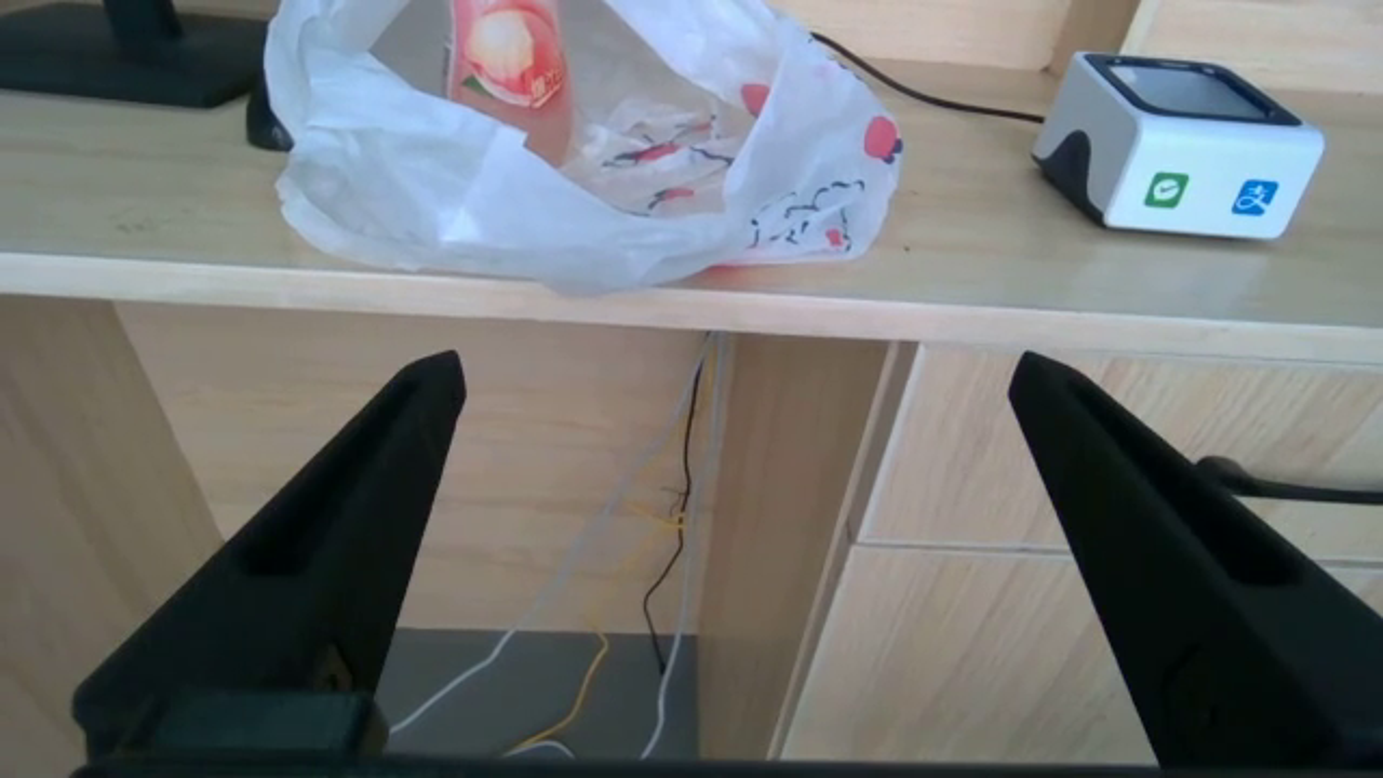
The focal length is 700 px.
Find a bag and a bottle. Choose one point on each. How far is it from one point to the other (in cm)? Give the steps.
Bag: at (727, 193), depth ≈ 32.5 cm
Bottle: at (506, 78), depth ≈ 35.0 cm
Gap in the image plane ≈ 12.7 cm
Depth gap = 35.0 - 32.5 = 2.5 cm
Total distance = sqrt(gap in the image plane^2 + depth gap^2) = sqrt(12.7^2 + 2.5^2) = 12.9 cm
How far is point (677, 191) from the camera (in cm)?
37.7
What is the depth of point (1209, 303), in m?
0.313
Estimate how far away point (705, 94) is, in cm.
45.3
